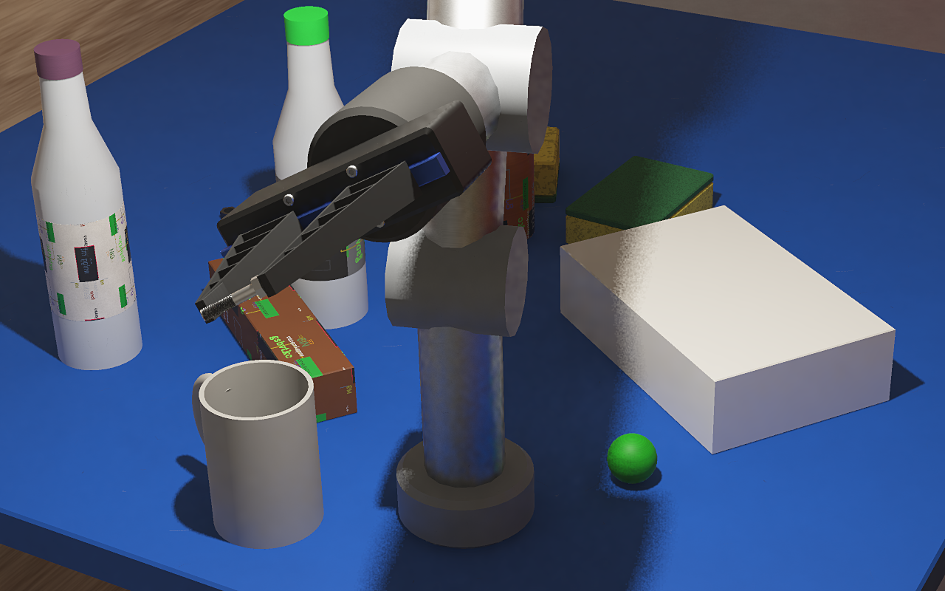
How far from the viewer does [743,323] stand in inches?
48.84

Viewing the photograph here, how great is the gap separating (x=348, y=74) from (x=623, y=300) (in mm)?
599

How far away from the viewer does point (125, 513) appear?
3.833 ft

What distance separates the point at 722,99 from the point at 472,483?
0.697 metres

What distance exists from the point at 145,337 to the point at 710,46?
71.6 cm

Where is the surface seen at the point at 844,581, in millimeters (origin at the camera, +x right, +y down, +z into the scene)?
(217, 166, 1088)

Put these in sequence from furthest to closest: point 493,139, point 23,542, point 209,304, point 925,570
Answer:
point 23,542 > point 925,570 > point 493,139 > point 209,304

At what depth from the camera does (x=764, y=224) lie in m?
1.489

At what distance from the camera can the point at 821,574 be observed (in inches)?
43.08

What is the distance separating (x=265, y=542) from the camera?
3.705ft

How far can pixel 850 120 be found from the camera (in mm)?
1660

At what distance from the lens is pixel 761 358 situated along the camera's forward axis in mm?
1200

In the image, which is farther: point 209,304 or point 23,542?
point 23,542

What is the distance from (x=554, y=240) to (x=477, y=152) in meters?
0.685

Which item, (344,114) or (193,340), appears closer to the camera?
(344,114)

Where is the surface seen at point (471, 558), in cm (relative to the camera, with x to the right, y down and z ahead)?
(-0.1, 15.7, 111.8)

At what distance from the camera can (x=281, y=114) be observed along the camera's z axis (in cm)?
130.7
